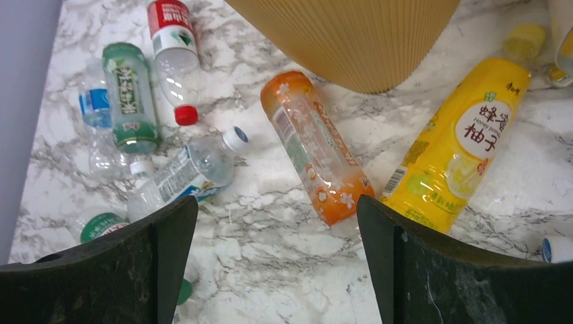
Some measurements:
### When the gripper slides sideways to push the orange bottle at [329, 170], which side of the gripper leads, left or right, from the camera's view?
right

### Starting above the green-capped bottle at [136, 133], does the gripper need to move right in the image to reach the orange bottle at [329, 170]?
yes

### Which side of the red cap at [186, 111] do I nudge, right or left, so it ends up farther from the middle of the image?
right

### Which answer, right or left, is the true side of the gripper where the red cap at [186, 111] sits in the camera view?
left

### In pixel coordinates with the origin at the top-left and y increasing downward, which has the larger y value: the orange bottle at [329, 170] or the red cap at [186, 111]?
the orange bottle

